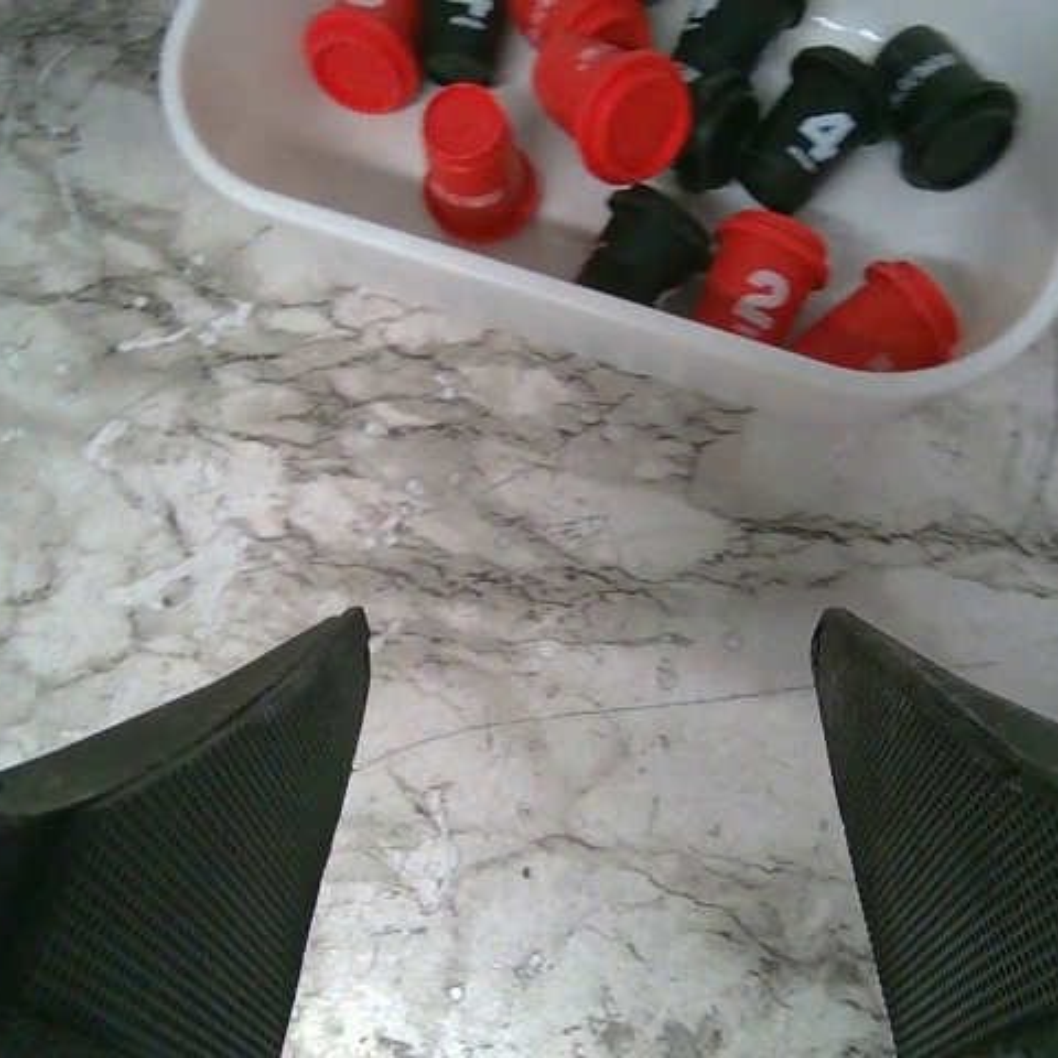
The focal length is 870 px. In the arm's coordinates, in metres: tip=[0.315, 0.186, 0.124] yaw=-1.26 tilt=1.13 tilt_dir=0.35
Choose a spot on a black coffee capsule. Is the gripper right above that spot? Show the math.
Black coffee capsule: pixel (955, 115)
Where the gripper would land: (613, 687)
Offset right in the image ≈ 0.102 m
Offset up in the image ≈ 0.158 m
Image right, in the arm's axes = (cos(yaw), sin(yaw)) = (cos(-1.26), sin(-1.26)) = (0.306, -0.952)
Image up, in the arm's axes = (-sin(yaw), cos(yaw)) = (0.952, 0.306)
Move = offset right × image right + offset up × image up = 0.102 × (0.306, -0.952) + 0.158 × (0.952, 0.306) = (0.182, -0.049) m
Goal = tip + move = (0.315, 0.186) + (0.182, -0.049) = (0.497, 0.137) m
Length of the move = √(0.182² + (-0.049)²) = 0.188 m
Lined up (within 0.02 m)? 0.188 ≥ 0.02, so no
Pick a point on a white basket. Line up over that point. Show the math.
White basket: pixel (331, 170)
Where the gripper would land: (613, 687)
Offset right in the image ≈ -0.093 m
Offset up in the image ≈ 0.171 m
Image right, in the arm's axes = (cos(yaw), sin(yaw)) = (cos(-1.26), sin(-1.26)) = (0.306, -0.952)
Image up, in the arm's axes = (-sin(yaw), cos(yaw)) = (0.952, 0.306)
Move = offset right × image right + offset up × image up = -0.093 × (0.306, -0.952) + 0.171 × (0.952, 0.306) = (0.134, 0.141) m
Goal = tip + move = (0.315, 0.186) + (0.134, 0.141) = (0.449, 0.327) m
Length of the move = √(0.134² + 0.141²) = 0.195 m
Lined up before the move (within 0.02 m)? 0.195 ≥ 0.02, so no
